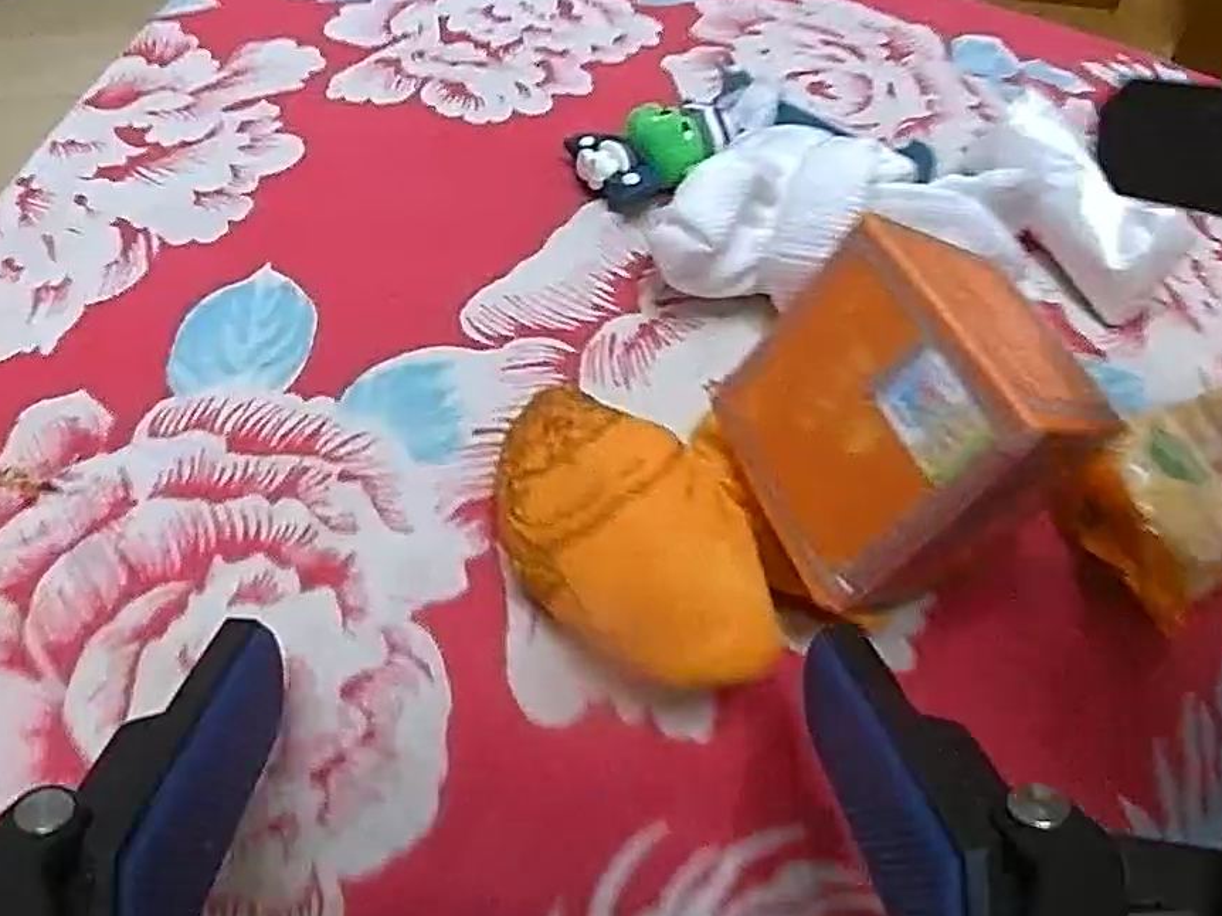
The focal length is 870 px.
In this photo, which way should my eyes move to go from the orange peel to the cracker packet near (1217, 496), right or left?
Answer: Right
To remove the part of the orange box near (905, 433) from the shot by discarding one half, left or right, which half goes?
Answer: Right
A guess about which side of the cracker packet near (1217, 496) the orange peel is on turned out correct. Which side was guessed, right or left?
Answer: Left
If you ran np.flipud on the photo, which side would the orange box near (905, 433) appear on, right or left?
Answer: Right
